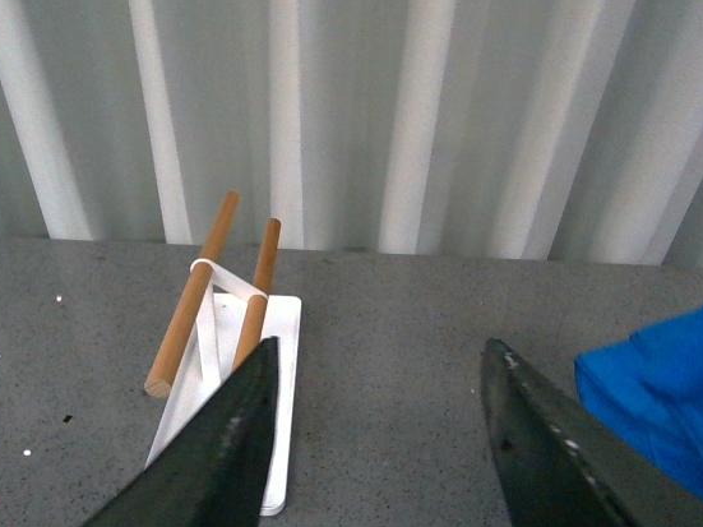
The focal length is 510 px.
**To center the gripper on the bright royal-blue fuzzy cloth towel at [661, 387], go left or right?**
I'm going with right.

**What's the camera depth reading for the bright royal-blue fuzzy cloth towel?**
Its depth is about 13.7 in.

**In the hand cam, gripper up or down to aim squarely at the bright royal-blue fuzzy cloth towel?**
It's down.

